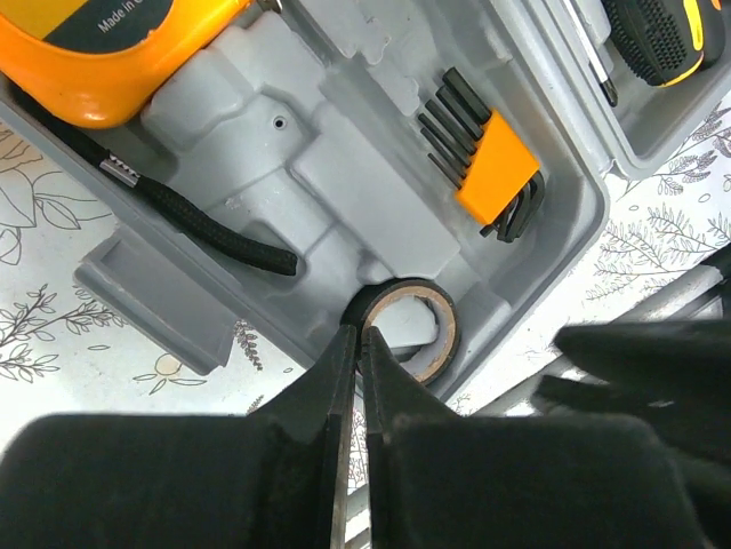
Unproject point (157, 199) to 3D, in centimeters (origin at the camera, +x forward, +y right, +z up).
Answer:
(12.2, -5.8, 2.2)

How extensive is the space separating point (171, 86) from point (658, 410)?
5.04 inches

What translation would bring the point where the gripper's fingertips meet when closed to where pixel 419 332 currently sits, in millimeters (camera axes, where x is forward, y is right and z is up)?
(13, 23, 0)

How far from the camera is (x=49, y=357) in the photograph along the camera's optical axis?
13.5 centimetres

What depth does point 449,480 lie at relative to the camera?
1.22 inches

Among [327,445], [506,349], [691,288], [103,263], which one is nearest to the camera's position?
[327,445]

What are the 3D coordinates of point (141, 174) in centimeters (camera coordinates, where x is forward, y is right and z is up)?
(12.1, -6.2, 2.9)

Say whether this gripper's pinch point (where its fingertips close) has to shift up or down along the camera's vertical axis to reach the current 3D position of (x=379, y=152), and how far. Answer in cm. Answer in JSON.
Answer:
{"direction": "up", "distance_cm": 5.8}

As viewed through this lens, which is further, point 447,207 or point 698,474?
point 447,207

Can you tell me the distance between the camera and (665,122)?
17.1 centimetres

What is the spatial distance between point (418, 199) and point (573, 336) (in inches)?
2.80

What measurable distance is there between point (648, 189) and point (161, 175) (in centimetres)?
20.5

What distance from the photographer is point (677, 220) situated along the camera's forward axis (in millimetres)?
216

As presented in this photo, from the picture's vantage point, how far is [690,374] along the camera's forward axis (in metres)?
0.078

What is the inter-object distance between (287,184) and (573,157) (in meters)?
0.102

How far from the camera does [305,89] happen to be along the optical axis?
127 millimetres

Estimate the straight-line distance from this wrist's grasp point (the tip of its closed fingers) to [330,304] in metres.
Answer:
0.014

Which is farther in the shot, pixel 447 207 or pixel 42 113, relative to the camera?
pixel 447 207

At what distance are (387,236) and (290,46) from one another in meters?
0.062

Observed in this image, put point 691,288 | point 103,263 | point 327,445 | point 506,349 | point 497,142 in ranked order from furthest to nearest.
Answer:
1. point 691,288
2. point 506,349
3. point 497,142
4. point 103,263
5. point 327,445

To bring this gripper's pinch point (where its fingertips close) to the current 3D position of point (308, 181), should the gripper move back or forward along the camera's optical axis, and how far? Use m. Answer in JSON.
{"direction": "back", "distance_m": 0.018}

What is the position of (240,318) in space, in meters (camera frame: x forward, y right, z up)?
(0.136, -0.039, -0.012)

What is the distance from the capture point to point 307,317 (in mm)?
149

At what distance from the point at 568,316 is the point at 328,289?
12.2 cm

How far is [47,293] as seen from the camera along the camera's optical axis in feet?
0.429

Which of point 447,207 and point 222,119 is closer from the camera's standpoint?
point 222,119

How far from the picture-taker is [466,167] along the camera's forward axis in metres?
0.153
